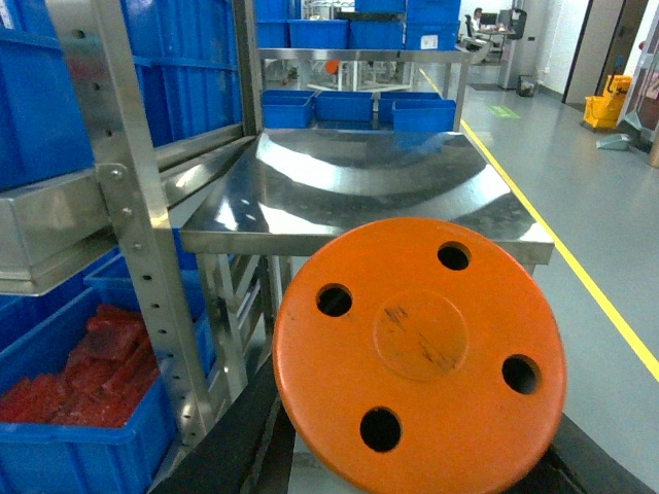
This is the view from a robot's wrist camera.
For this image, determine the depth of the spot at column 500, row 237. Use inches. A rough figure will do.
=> 23 in
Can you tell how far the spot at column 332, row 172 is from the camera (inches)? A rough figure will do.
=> 33 in
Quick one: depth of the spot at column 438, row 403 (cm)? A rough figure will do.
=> 6 cm
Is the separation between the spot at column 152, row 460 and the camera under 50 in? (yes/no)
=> Yes
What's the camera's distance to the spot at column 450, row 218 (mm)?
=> 646 mm
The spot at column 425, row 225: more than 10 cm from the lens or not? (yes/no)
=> No
